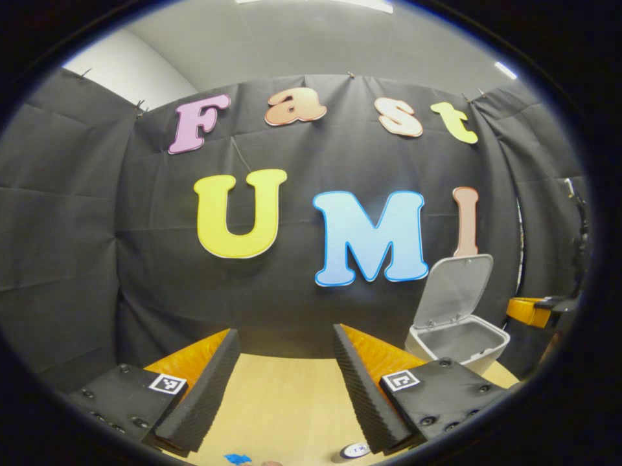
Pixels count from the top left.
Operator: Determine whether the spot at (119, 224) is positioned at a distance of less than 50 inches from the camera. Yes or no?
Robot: yes
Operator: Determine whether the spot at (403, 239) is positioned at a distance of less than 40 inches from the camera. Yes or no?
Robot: yes
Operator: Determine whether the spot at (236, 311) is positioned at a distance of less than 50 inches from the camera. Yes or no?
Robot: yes
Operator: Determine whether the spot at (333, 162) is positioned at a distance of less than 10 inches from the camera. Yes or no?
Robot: no
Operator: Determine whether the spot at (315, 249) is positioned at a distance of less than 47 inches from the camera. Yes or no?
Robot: yes
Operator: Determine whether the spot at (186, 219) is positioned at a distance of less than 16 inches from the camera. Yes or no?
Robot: no
